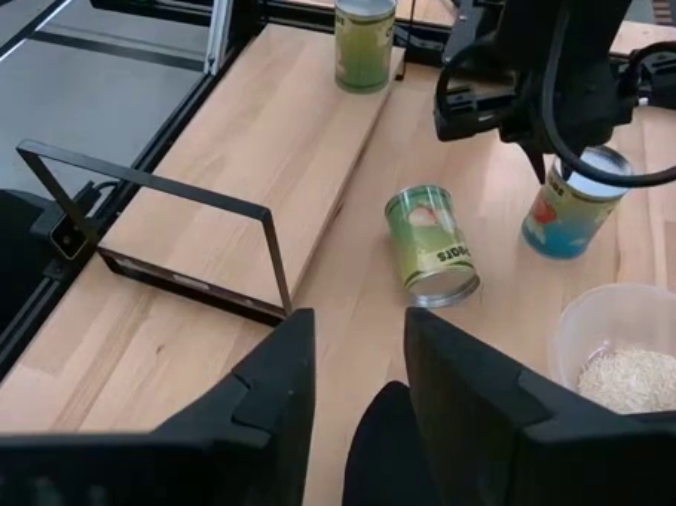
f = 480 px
* **end effector tip to the green-labelled can near (434,261) distance:** 32 centimeters.
* **estimated depth of the silver-topped can near (574,207):** 43 centimeters.
* **sideways alignment to the silver-topped can near (574,207):** Right: 22 centimeters.
